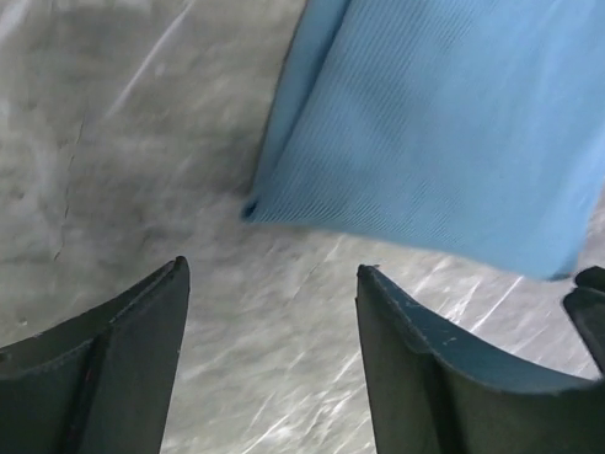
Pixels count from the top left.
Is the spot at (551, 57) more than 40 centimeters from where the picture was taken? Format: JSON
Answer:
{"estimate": false}
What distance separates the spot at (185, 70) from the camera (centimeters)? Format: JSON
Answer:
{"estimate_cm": 13.1}
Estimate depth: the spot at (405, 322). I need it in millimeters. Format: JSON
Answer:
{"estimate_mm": 99}
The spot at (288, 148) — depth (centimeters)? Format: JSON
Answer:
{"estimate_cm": 15.8}
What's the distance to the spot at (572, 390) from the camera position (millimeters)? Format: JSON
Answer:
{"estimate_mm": 41}
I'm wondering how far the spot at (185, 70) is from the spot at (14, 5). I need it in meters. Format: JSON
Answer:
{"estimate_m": 0.042}
